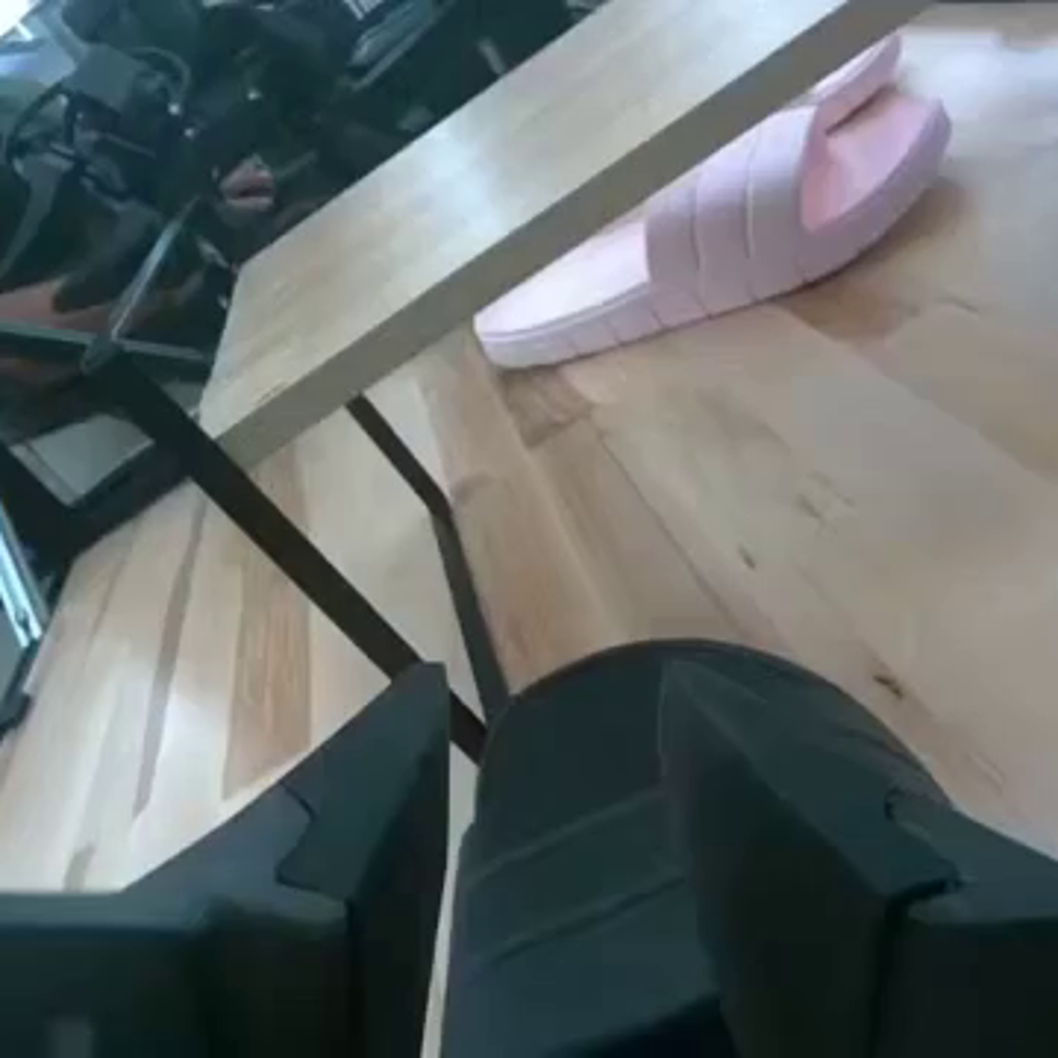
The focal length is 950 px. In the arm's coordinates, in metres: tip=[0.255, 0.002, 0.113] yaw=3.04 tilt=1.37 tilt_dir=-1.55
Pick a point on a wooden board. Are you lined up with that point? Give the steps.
Wooden board: pixel (668, 72)
Going straight down, the gripper lands: below the image
Error right in the image ≈ 0.056 m
Error up in the image ≈ 0.191 m
Image right, in the arm's axes = (cos(yaw), sin(yaw)) = (cos(3.04), sin(3.04)) = (-0.995, 0.101)
Image up, in the arm's axes = (-sin(yaw), cos(yaw)) = (-0.101, -0.995)
Move = error right × image right + error up × image up = 0.056 × (-0.995, 0.101) + 0.191 × (-0.101, -0.995) = (-0.075, -0.184) m
Goal = tip + move = (0.255, 0.002) + (-0.075, -0.184) = (0.180, -0.182) m
Length of the move = √((-0.075)² + (-0.184)²) = 0.199 m
Lined up (within 0.02 m)? 0.199 ≥ 0.02, so no
